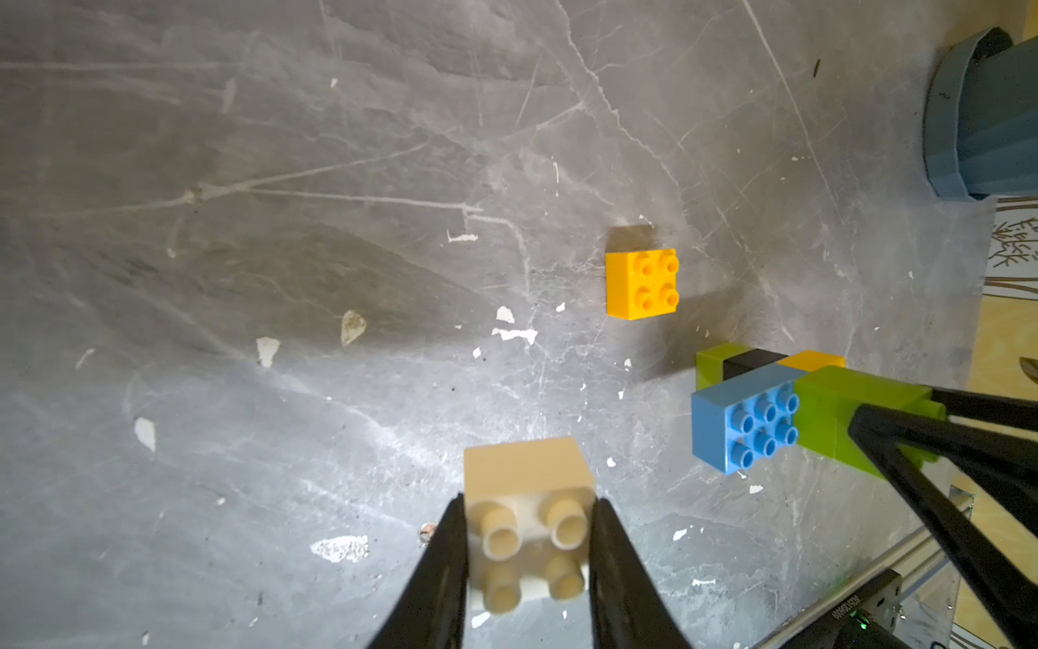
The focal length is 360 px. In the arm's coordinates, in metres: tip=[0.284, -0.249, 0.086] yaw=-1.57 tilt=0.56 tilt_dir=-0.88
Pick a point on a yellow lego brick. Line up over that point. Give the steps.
Yellow lego brick: at (639, 273)
Spot straight below the gripper: (521, 522)
Gap right in the image ≈ 0.089 m
Gap up in the image ≈ 0.059 m
Image right, in the arm's axes = (cos(yaw), sin(yaw)) = (cos(-1.57), sin(-1.57)) = (0.001, -1.000)
Image up, in the arm's axes = (-sin(yaw), cos(yaw)) = (1.000, 0.001)
Move = gap right · image right + gap up · image up = 0.089 · (0.001, -1.000) + 0.059 · (1.000, 0.001) = (0.059, -0.089) m
Goal = tip + move = (0.284, -0.249) + (0.059, -0.089) = (0.343, -0.338) m
Distance to move = √(0.059² + (-0.089)²) = 0.107 m
Lined up before the move (within 0.02 m)? 0.107 ≥ 0.02, so no
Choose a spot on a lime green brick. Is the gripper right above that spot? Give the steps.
Lime green brick: at (708, 359)
Spot straight below the gripper: (521, 522)
Gap right in the image ≈ 0.161 m
Gap up in the image ≈ 0.009 m
Image right, in the arm's axes = (cos(yaw), sin(yaw)) = (cos(-1.57), sin(-1.57)) = (0.001, -1.000)
Image up, in the arm's axes = (-sin(yaw), cos(yaw)) = (1.000, 0.001)
Move = gap right · image right + gap up · image up = 0.161 · (0.001, -1.000) + 0.009 · (1.000, 0.001) = (0.009, -0.161) m
Goal = tip + move = (0.284, -0.249) + (0.009, -0.161) = (0.293, -0.410) m
Distance to move = √(0.009² + (-0.161)²) = 0.161 m
Lined up (within 0.02 m)? 0.161 ≥ 0.02, so no
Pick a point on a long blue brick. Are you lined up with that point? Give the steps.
Long blue brick: at (744, 426)
Spot straight below the gripper: (521, 522)
Gap right in the image ≈ 0.130 m
Gap up in the image ≈ -0.009 m, after correcting for the viewing angle (in raw pixels, the point is above the landing spot)
Image right, in the arm's axes = (cos(yaw), sin(yaw)) = (cos(-1.57), sin(-1.57)) = (0.001, -1.000)
Image up, in the arm's axes = (-sin(yaw), cos(yaw)) = (1.000, 0.001)
Move = gap right · image right + gap up · image up = 0.130 · (0.001, -1.000) + (-0.009) · (1.000, 0.001) = (-0.009, -0.130) m
Goal = tip + move = (0.284, -0.249) + (-0.009, -0.130) = (0.275, -0.379) m
Distance to move = √((-0.009)² + (-0.130)²) = 0.130 m
Lined up (within 0.02 m)? 0.130 ≥ 0.02, so no
